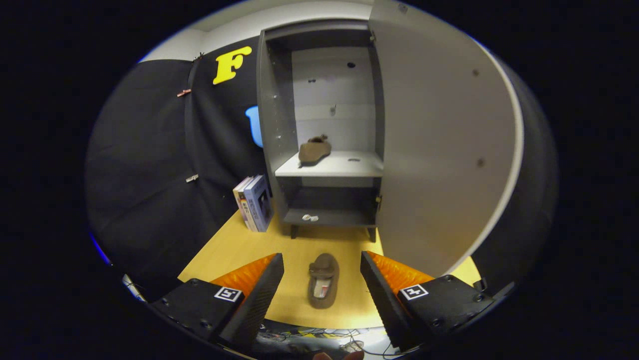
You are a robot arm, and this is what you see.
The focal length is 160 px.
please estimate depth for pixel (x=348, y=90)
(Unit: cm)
approx. 57.2 cm
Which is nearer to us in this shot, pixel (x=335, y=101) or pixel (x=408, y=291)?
pixel (x=408, y=291)
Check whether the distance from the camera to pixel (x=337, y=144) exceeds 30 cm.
yes
